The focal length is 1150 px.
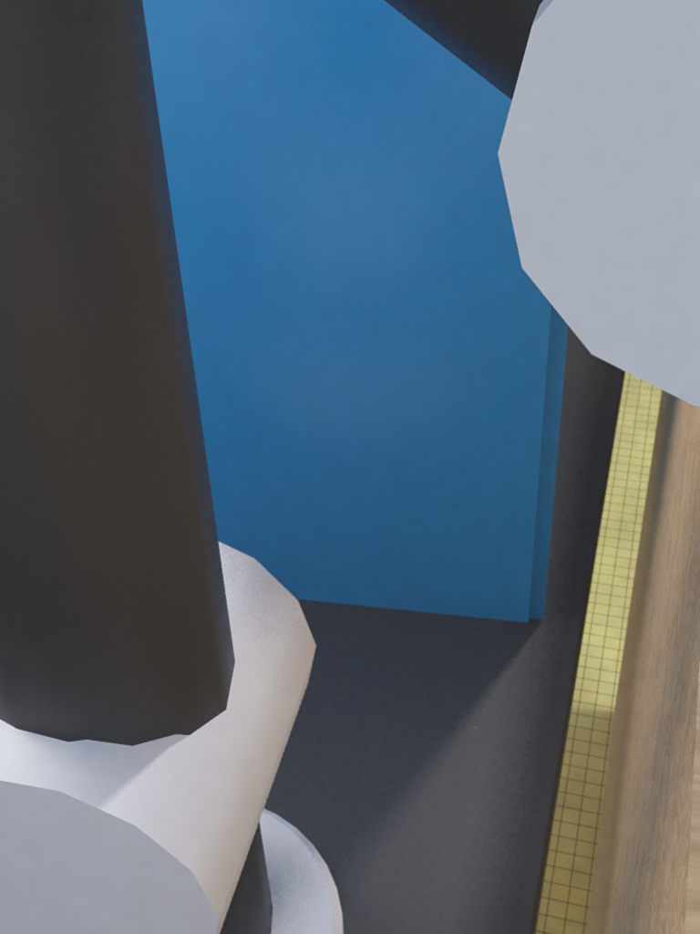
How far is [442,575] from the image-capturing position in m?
0.650

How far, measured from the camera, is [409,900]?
1.729ft

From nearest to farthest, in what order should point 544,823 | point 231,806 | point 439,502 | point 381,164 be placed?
point 231,806 < point 381,164 < point 544,823 < point 439,502

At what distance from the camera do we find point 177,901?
353 mm

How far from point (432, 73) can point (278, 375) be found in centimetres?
17.4

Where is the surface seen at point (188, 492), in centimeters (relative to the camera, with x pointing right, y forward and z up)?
(-4.5, 31.8, -0.7)

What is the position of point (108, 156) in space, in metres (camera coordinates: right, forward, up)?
(-0.052, 0.250, 0.067)

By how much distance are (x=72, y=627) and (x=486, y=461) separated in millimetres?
318

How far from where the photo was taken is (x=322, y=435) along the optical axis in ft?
1.981

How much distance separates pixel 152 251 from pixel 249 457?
0.353 metres

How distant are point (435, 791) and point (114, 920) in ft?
0.772

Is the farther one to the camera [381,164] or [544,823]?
[544,823]

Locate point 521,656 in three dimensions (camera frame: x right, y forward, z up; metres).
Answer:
(0.095, 0.640, -0.105)

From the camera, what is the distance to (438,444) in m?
0.593

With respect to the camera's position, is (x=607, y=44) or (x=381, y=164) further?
(x=381, y=164)

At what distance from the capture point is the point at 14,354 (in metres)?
0.261

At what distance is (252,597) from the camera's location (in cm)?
40.8

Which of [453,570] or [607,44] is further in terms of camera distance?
[453,570]

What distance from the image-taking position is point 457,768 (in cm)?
58.3

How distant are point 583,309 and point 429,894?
1.239ft

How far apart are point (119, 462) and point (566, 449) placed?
1.758 feet

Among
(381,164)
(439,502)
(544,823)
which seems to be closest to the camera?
(381,164)

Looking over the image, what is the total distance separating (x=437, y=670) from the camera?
0.635 metres
